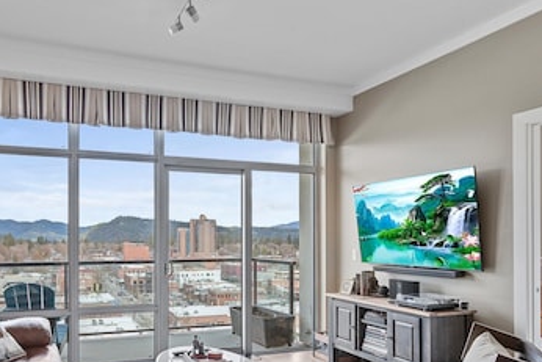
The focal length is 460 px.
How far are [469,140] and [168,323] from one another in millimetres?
3117

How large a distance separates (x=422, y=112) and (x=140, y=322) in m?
3.25

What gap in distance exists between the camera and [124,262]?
4.22 m

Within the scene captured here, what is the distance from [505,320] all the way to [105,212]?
135 inches

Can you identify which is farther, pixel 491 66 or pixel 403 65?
pixel 403 65

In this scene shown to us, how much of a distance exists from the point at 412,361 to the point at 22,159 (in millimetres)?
3723

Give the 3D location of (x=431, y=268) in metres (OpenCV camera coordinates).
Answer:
(1.33, 0.76, 3.99)

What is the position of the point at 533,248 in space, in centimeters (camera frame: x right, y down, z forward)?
(179, 49, 340)

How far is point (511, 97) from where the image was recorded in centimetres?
363

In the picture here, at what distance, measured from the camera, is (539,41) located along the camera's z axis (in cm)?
348

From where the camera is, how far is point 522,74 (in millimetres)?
3566

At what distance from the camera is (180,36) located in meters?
3.69

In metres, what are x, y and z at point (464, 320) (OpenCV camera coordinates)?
(1.47, 1.09, 3.63)

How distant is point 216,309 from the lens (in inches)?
184

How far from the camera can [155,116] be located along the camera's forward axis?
14.1 feet

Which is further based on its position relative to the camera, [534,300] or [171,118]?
[171,118]

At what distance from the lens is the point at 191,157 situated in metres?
4.62

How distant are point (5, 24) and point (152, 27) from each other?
1.08 m

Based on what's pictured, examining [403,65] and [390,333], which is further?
[403,65]

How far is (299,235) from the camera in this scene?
17.1 ft

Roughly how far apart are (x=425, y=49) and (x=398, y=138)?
789 mm
